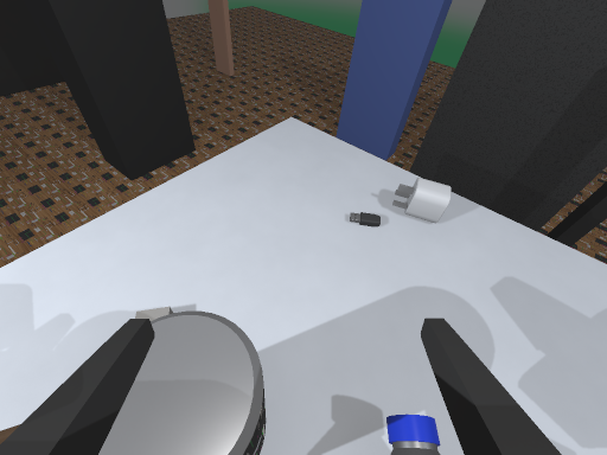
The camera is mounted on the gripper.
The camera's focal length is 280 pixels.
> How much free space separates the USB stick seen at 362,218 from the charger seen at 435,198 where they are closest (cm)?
2.6 centimetres
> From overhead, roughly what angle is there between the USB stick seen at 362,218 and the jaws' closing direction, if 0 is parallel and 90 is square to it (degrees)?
7 degrees
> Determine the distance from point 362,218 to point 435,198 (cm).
8.6 centimetres
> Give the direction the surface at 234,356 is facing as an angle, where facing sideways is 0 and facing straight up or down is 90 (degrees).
90 degrees
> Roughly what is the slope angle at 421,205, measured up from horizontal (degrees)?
89 degrees
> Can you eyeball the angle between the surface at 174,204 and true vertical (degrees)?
90 degrees
